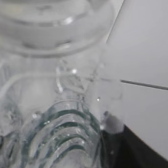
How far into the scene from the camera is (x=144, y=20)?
2.085 ft

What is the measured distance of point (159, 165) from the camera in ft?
0.27

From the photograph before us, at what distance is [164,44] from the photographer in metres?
0.58

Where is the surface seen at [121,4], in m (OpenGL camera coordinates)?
(0.096, 0.204, -0.679)

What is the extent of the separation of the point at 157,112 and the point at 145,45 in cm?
16.7

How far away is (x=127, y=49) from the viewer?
0.61 metres

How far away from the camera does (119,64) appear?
23.23 inches

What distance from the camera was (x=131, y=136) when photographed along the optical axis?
0.10 meters

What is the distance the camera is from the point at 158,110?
50.5 cm

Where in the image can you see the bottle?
[49,135]

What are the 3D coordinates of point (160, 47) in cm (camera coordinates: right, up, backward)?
(16.2, 7.9, -57.9)

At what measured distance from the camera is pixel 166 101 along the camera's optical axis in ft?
1.67
